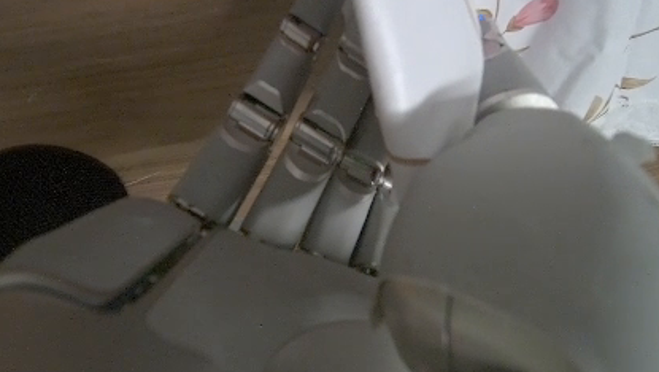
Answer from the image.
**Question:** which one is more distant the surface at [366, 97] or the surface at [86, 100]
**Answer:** The surface at [86, 100].

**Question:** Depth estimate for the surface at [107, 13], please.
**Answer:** 176 millimetres.

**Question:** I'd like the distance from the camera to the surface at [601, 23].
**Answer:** 190 millimetres.

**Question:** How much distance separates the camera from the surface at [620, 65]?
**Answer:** 205 millimetres.

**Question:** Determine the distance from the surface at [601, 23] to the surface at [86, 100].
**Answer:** 293 millimetres.

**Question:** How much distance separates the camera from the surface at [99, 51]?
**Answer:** 187 millimetres.

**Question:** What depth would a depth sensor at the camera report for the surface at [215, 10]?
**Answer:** 185 millimetres.

